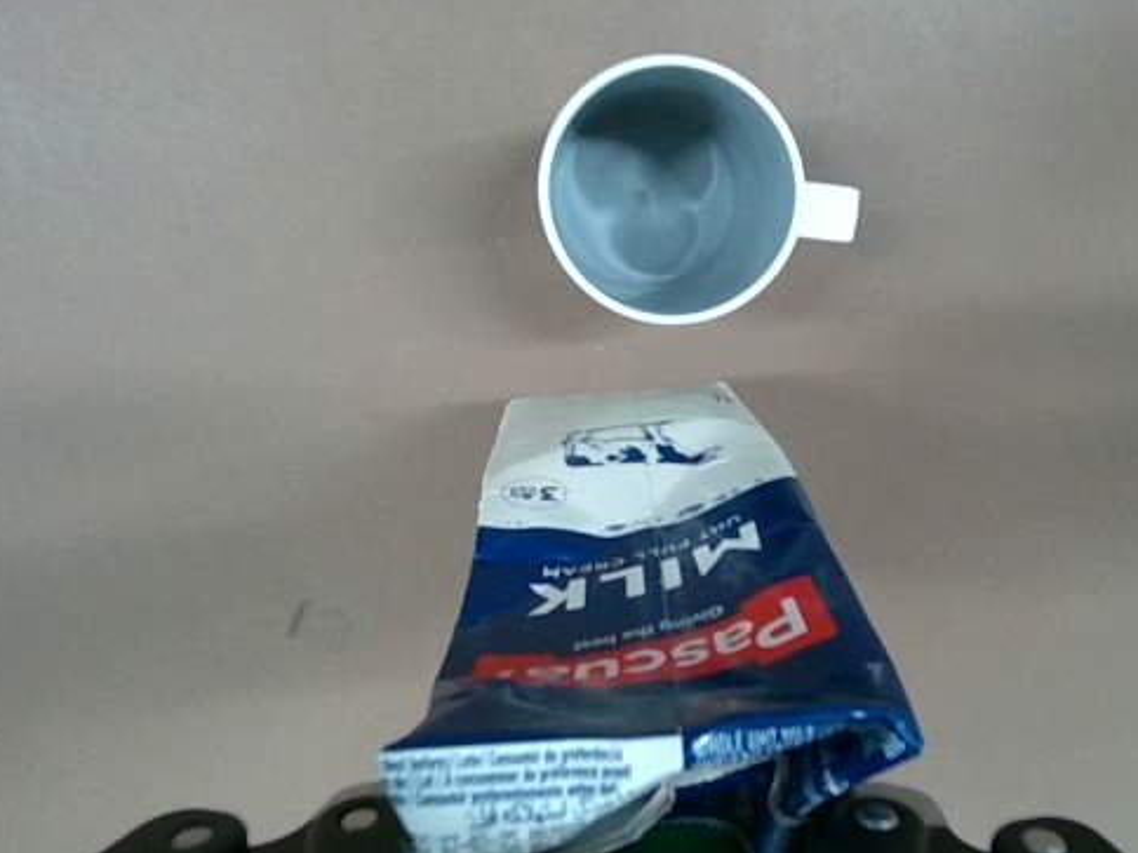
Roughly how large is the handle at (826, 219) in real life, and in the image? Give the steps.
Actual size ≈ 1.8 cm
Opposite edges: (825, 240), (830, 184)
Apparent size = sqrt((830 - 825)^2 + (240 - 184)^2) = 56 px
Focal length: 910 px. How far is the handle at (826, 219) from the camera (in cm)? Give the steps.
Distance = focal length * actual size / apparent size = 910 * 1.8 / 56 = 29.2 cm
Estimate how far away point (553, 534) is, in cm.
17.4
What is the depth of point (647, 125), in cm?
35.8
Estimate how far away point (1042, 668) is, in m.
0.46
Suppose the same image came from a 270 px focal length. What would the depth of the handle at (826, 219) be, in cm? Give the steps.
Distance = focal length * actual size / apparent size = 270 * 1.8 / 56 = 8.7 cm
